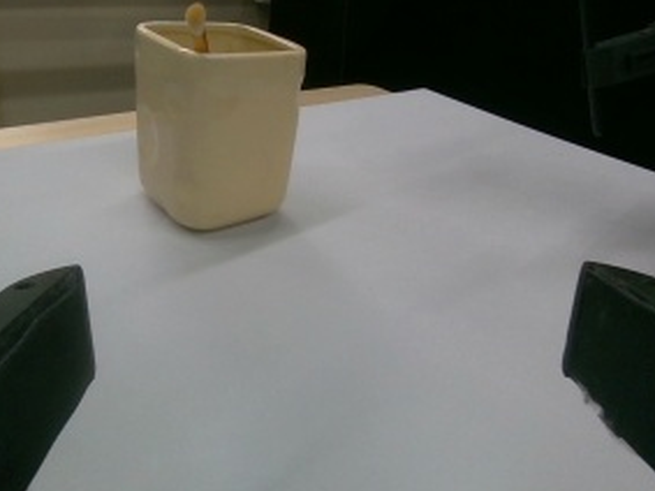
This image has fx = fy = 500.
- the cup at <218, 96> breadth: 0.099 m
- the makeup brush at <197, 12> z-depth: 0.235 m
